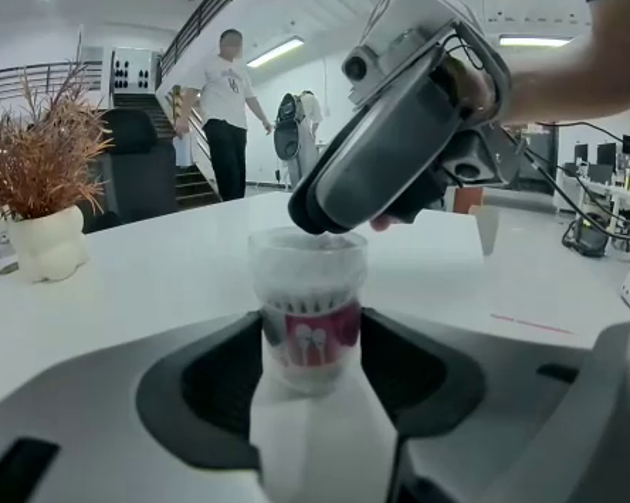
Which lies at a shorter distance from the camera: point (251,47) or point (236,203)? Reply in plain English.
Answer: The closer one is point (236,203).
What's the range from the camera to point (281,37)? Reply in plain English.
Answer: 2.17m or so.
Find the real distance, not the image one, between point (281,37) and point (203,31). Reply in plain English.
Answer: Roughly 1.30m.
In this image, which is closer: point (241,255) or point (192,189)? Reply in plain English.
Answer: That's point (241,255).
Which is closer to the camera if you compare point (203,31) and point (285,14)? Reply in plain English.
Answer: Point (285,14) is closest.
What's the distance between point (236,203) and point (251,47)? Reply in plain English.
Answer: It's about 3.61m.
